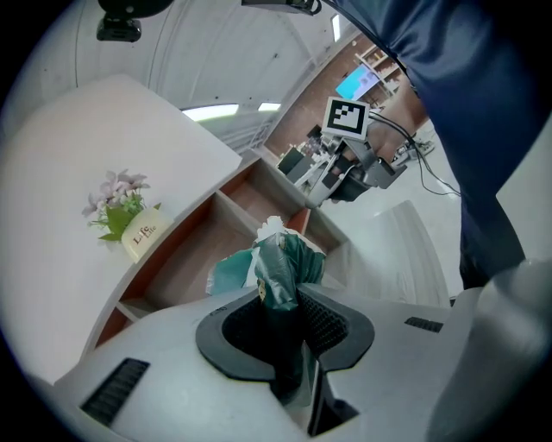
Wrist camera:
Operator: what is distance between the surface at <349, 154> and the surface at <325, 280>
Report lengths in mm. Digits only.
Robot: 407
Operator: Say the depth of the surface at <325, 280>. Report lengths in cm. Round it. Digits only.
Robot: 42
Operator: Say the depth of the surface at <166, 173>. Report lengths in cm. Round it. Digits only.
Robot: 35
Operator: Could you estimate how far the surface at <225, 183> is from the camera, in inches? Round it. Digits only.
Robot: 13
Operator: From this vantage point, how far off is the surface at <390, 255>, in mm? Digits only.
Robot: 377
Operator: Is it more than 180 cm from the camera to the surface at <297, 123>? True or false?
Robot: true
